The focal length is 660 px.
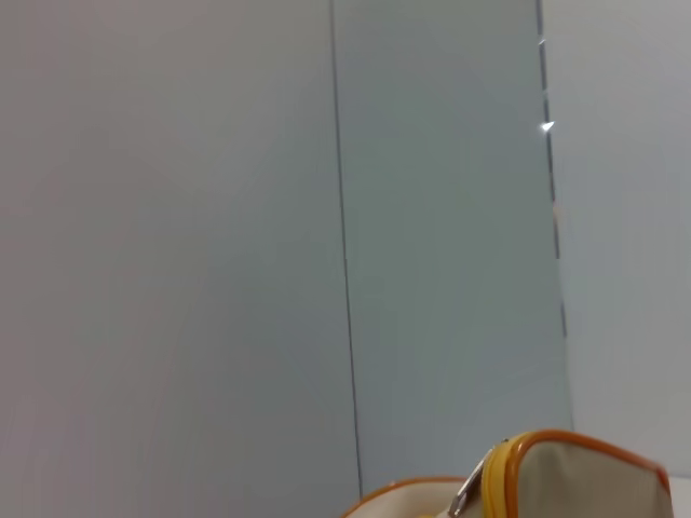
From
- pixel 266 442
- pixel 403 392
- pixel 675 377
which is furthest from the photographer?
pixel 675 377

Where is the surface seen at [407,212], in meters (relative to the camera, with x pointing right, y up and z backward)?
(0.073, 0.053, -0.691)

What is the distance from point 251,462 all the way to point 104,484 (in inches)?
4.67

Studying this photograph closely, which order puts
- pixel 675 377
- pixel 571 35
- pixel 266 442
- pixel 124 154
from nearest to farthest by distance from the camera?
1. pixel 124 154
2. pixel 266 442
3. pixel 675 377
4. pixel 571 35

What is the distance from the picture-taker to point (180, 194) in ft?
1.65

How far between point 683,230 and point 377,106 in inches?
16.05

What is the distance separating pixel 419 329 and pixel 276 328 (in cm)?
19.0

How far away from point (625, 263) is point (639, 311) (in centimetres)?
6.2

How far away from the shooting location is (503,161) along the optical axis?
83.1 cm

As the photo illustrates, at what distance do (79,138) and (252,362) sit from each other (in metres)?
0.21

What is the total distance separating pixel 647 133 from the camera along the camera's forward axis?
82.4 centimetres

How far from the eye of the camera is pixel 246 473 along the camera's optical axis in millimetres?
513

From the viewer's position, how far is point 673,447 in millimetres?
794

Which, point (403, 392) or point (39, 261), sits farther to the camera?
point (403, 392)

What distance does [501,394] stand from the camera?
0.77m

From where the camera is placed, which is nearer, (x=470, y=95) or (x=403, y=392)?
(x=403, y=392)

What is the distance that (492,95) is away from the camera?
32.60 inches

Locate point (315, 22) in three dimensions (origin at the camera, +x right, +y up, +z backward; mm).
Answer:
(-21, 227, -623)

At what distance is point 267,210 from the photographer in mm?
559

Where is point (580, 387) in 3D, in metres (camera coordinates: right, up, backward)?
(0.319, -0.166, -0.875)

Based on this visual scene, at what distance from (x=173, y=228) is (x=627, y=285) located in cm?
59.8

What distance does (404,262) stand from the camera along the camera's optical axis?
0.68 meters

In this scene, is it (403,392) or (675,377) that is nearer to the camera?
(403,392)
